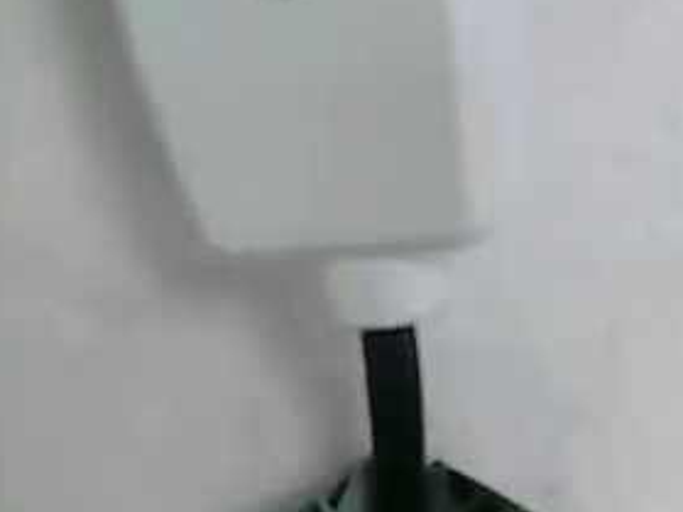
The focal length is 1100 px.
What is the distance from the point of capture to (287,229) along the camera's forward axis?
0.353 feet

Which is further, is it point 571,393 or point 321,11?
point 571,393

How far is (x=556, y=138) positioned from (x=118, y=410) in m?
0.054

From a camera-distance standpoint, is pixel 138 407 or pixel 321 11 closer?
pixel 321 11

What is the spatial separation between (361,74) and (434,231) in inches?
0.64

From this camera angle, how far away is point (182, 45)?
10.1 centimetres

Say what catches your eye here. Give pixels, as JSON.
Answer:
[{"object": "black cord", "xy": [392, 385]}]

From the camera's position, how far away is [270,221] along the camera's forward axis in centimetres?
10.8

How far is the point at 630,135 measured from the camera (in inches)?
4.42

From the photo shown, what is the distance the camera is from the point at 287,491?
0.399ft

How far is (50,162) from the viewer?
0.115m

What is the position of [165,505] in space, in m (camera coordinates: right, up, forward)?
(-0.019, -0.027, 0.122)

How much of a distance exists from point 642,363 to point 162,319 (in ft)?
0.169

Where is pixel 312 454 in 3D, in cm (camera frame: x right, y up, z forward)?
(-0.3, -2.2, 12.1)

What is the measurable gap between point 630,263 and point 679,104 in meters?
0.017

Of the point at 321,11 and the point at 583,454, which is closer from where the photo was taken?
the point at 321,11

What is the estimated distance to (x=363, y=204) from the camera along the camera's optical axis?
0.343 feet

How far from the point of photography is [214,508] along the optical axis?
12.2 centimetres
